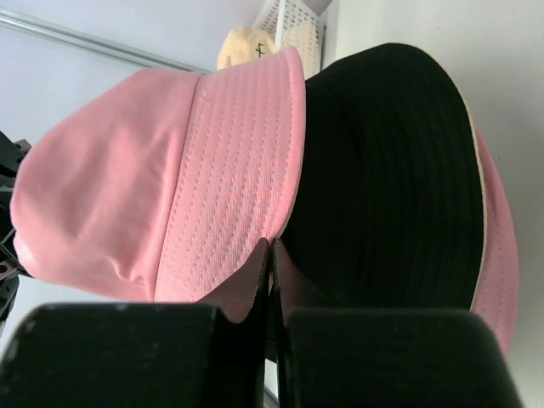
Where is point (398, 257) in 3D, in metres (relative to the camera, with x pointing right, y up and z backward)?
(0.061, -0.025, -0.165)

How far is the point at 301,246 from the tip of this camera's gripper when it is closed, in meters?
0.016

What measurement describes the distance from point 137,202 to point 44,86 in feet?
2.673

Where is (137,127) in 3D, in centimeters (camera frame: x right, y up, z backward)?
(-7.1, 4.1, -17.0)

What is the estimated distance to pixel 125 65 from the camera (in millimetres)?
844

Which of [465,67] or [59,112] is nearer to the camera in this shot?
[465,67]

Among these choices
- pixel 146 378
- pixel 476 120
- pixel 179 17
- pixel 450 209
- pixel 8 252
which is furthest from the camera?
pixel 179 17

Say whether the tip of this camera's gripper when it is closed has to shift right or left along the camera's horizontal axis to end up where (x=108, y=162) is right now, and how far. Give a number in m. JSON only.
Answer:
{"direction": "left", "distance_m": 0.084}

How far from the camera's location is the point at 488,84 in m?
0.281

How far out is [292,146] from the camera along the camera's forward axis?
0.502 feet

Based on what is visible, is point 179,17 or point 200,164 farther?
point 179,17

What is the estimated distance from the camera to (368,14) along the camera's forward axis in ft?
1.580

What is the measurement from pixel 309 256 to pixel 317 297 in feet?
0.250

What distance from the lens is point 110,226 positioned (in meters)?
0.166

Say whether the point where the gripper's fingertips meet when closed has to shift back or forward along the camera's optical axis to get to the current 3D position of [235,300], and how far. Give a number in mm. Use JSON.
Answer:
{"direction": "back", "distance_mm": 69}

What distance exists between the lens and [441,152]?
16.0 cm

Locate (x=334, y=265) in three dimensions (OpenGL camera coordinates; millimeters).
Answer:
(29, -29, -164)

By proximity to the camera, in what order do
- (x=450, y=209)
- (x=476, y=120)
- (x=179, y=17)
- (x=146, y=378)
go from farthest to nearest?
(x=179, y=17)
(x=476, y=120)
(x=450, y=209)
(x=146, y=378)

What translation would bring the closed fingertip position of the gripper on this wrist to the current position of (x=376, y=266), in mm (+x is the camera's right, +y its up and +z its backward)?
(52, -13, -17)

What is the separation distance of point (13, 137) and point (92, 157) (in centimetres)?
76.1

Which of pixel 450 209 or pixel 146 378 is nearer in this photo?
pixel 146 378

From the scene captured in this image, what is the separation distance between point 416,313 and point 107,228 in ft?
0.542

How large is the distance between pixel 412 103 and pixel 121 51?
867 mm

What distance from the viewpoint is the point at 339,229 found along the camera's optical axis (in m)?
0.168

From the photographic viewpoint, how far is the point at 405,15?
15.78 inches

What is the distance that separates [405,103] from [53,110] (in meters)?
0.857

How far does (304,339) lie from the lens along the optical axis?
0.033m
